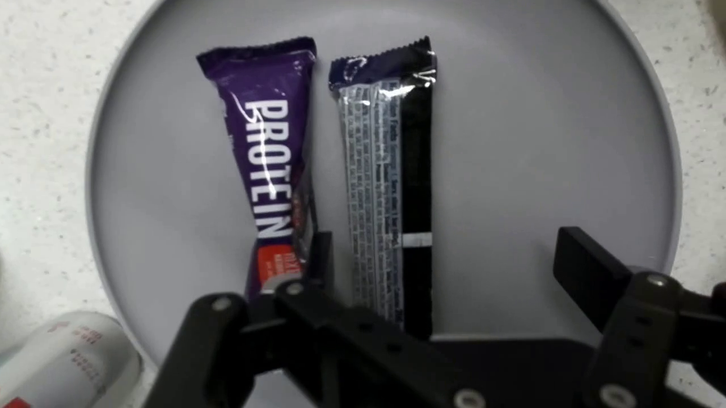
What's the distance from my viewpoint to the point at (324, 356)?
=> Around 97mm.
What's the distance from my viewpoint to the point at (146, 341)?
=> Around 213mm.
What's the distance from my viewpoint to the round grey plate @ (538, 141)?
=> Around 185mm.
